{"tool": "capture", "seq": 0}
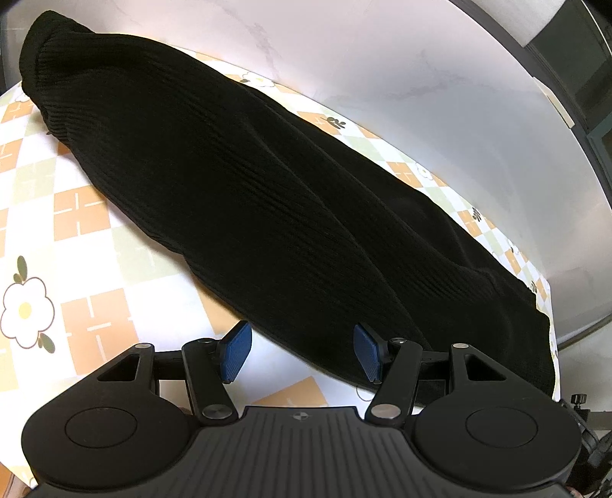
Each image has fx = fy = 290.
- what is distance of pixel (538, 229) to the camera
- approx. 52.6 cm
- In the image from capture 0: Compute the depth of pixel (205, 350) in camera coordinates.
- approx. 9.9 cm
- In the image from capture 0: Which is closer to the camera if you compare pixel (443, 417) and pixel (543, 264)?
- pixel (443, 417)
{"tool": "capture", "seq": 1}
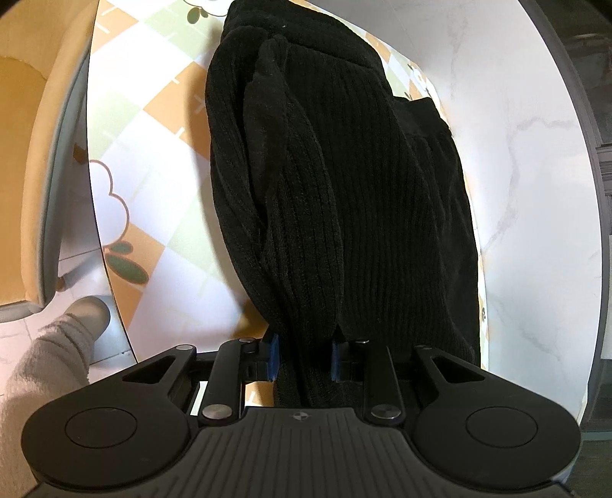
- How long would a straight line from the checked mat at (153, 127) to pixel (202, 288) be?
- approx. 8.9 cm
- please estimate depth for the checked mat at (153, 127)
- approx. 12.2 cm
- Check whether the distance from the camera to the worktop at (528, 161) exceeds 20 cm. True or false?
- true
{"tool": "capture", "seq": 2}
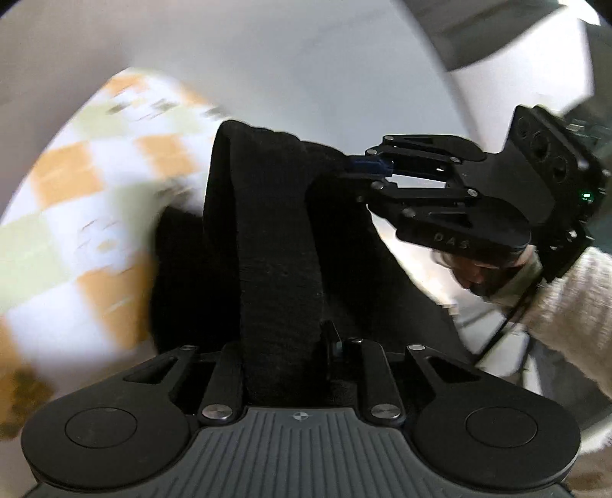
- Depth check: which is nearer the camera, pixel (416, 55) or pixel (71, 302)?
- pixel (71, 302)
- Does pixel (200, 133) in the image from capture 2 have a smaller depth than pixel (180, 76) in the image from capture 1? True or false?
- false
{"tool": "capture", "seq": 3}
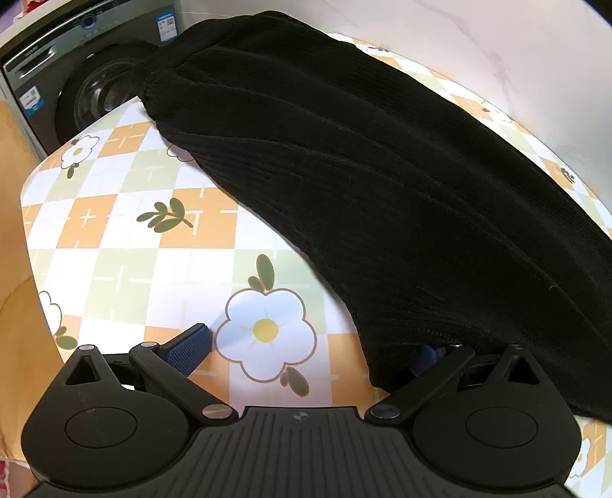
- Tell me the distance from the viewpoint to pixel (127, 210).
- approx. 20.6 cm
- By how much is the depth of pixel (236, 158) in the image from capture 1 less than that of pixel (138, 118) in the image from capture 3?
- 14.8 cm
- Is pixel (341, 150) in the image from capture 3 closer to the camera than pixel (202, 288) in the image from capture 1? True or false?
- false
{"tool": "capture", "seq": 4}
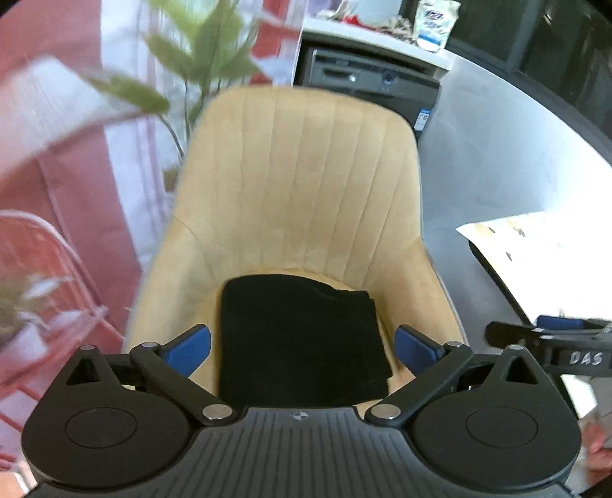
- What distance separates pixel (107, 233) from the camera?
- approx. 35.4 cm
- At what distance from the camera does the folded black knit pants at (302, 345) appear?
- approx. 45.4 cm
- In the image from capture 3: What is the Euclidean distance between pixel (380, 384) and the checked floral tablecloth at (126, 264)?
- approx. 18.8 cm
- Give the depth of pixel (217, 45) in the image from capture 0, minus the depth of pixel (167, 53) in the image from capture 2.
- 17.3 cm
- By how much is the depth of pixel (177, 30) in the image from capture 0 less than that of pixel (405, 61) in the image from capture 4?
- 36.4 cm
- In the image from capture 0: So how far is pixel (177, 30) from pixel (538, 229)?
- approx. 94.9 cm
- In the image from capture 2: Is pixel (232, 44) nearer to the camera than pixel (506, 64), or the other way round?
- pixel (232, 44)
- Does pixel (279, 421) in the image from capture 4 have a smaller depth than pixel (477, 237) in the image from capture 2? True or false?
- true
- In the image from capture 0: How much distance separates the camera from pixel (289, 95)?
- approx. 48.5 cm
